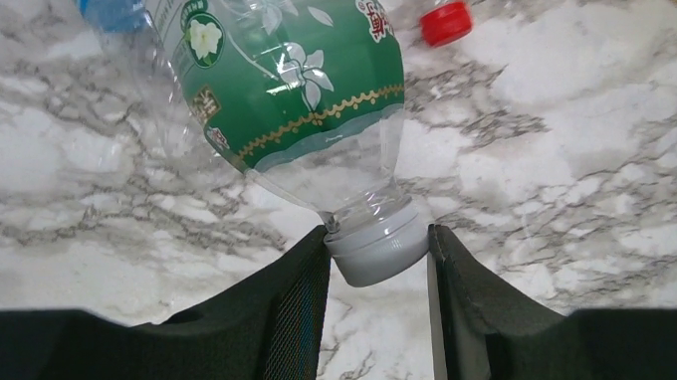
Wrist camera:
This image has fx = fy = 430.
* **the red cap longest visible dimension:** 30 mm
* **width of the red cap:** 21 mm
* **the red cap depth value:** 256 mm
